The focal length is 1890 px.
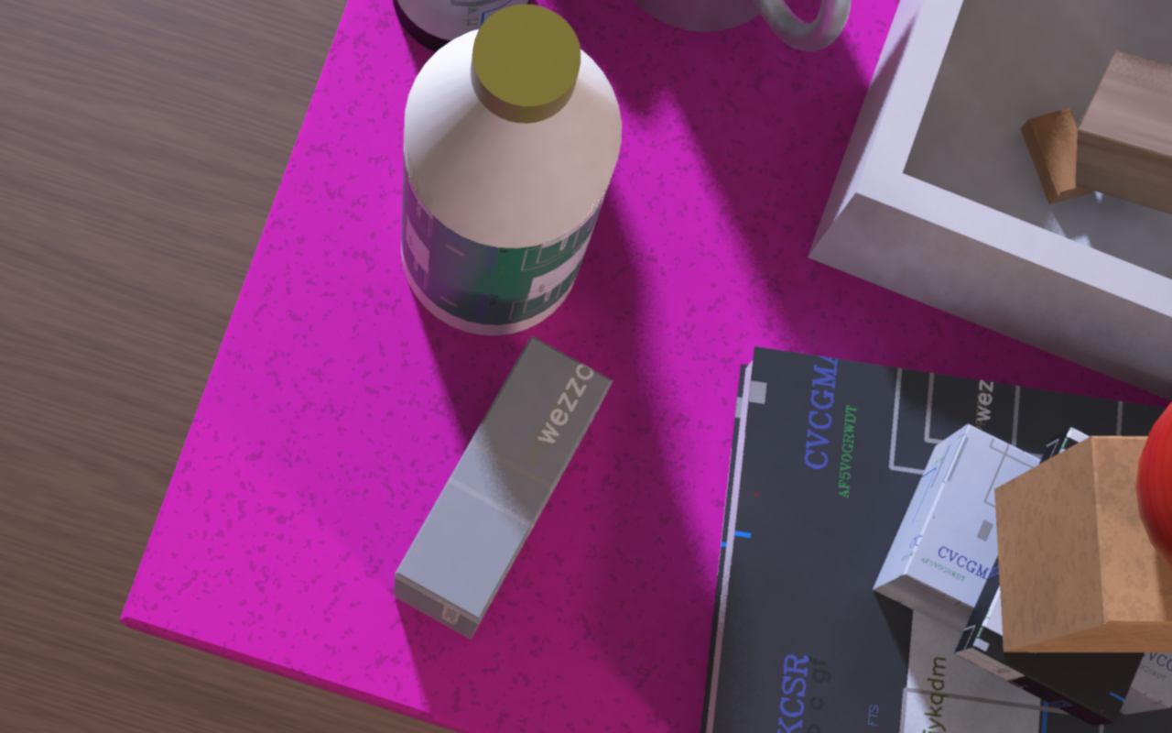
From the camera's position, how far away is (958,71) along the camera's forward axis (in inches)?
28.57

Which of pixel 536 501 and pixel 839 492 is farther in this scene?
pixel 839 492

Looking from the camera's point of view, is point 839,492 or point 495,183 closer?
point 495,183

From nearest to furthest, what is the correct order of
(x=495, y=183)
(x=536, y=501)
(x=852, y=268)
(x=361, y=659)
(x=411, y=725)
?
(x=495, y=183)
(x=536, y=501)
(x=361, y=659)
(x=852, y=268)
(x=411, y=725)

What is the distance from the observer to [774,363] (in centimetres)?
66.5

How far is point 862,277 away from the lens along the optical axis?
2.309ft

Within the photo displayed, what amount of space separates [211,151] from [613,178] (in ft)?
2.37

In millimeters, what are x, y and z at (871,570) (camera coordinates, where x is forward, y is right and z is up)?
(652, 98, -70)

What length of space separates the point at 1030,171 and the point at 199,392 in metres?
0.75

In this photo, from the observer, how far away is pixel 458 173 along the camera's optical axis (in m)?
0.55

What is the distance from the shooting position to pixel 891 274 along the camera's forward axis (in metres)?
0.69

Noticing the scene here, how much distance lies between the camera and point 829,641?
0.64 meters

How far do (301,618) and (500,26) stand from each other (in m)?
0.24

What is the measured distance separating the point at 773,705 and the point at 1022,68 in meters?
0.27

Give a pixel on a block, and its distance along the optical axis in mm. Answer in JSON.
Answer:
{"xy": [1054, 153], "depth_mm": 709}

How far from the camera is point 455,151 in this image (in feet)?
1.80

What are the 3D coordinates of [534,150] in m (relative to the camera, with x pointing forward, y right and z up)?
(0.542, -0.015, 0.062)

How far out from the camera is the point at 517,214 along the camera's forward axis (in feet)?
1.83
